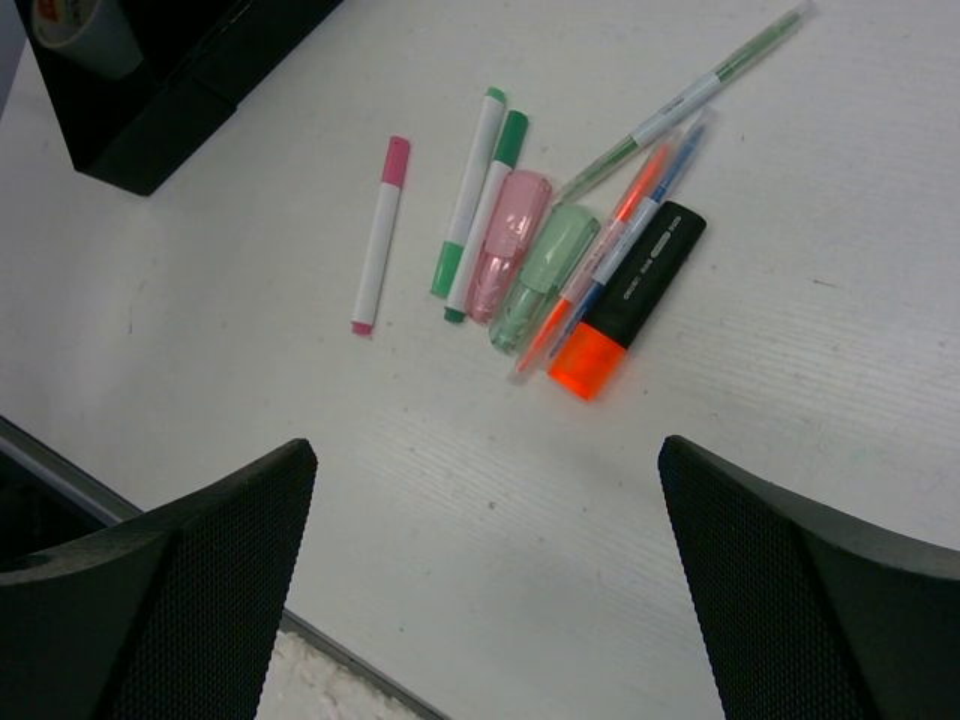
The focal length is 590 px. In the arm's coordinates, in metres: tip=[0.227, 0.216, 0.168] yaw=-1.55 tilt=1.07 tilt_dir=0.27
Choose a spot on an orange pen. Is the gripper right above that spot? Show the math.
Orange pen: pixel (657, 161)
Spot straight below the gripper: (619, 444)
Error right in the image ≈ 0.025 m
Error up in the image ≈ 0.141 m
Image right, in the arm's axes = (cos(yaw), sin(yaw)) = (cos(-1.55), sin(-1.55)) = (0.021, -1.000)
Image up, in the arm's axes = (-sin(yaw), cos(yaw)) = (1.000, 0.021)
Move = error right * image right + error up * image up = 0.025 * (0.021, -1.000) + 0.141 * (1.000, 0.021) = (0.142, -0.022) m
New position = tip + move = (0.227, 0.216) + (0.142, -0.022) = (0.369, 0.194) m
Distance to move = sqrt(0.142^2 + (-0.022)^2) = 0.144 m
Lined up (within 0.02 m)? 0.144 >= 0.02, so no
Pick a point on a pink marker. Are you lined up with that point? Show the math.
Pink marker: pixel (395, 168)
Spot straight below the gripper: (619, 444)
Error right in the image ≈ -0.128 m
Error up in the image ≈ 0.166 m
Image right, in the arm's axes = (cos(yaw), sin(yaw)) = (cos(-1.55), sin(-1.55)) = (0.021, -1.000)
Image up, in the arm's axes = (-sin(yaw), cos(yaw)) = (1.000, 0.021)
Move = error right * image right + error up * image up = -0.128 * (0.021, -1.000) + 0.166 * (1.000, 0.021) = (0.163, 0.131) m
New position = tip + move = (0.227, 0.216) + (0.163, 0.131) = (0.390, 0.347) m
Distance to move = sqrt(0.163^2 + 0.131^2) = 0.209 m
Lined up (within 0.02 m)? 0.209 >= 0.02, so no
